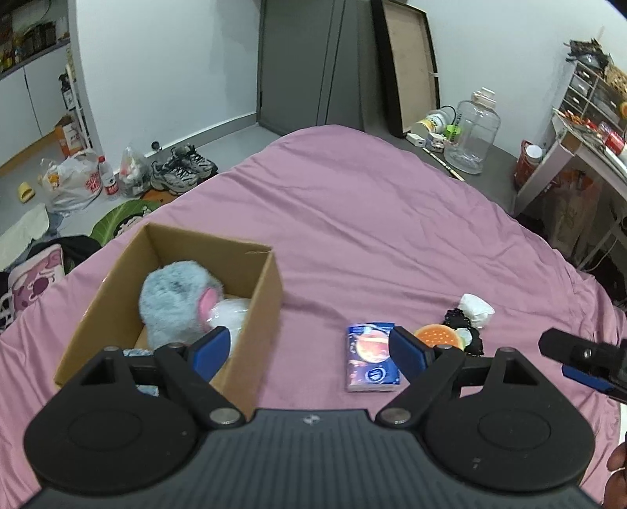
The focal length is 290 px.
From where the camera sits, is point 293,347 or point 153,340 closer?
point 153,340

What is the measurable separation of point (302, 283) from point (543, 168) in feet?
1.931

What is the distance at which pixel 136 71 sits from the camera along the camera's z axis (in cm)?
87.5

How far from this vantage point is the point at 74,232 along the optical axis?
94.7cm

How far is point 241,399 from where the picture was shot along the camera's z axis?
0.716 ft

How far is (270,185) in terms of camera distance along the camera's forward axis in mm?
474

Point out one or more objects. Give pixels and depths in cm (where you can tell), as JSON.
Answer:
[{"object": "desk", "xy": [583, 154]}, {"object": "burger plush", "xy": [437, 336], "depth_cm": 28.2}, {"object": "grey-blue plush toy", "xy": [176, 302], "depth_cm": 25.7}, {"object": "cardboard box", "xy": [259, 313], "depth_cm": 24.7}, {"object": "pink bedsheet", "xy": [372, 219], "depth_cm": 44.0}, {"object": "blue tissue pack", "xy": [370, 358], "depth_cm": 27.8}]

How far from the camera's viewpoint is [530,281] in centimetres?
38.3

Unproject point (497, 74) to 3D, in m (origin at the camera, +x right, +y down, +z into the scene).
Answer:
(0.629, -0.628, 0.674)

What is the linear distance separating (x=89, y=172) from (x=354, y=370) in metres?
1.388

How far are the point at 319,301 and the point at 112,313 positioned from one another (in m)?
0.233

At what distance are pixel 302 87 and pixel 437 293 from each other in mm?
1300

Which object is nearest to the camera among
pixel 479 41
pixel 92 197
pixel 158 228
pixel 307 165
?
pixel 158 228

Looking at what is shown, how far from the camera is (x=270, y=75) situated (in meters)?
1.348

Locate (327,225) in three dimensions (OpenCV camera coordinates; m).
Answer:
(0.024, -0.053, 0.422)

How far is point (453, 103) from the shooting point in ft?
2.820

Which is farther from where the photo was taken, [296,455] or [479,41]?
[479,41]

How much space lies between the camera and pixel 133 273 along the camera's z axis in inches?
10.86
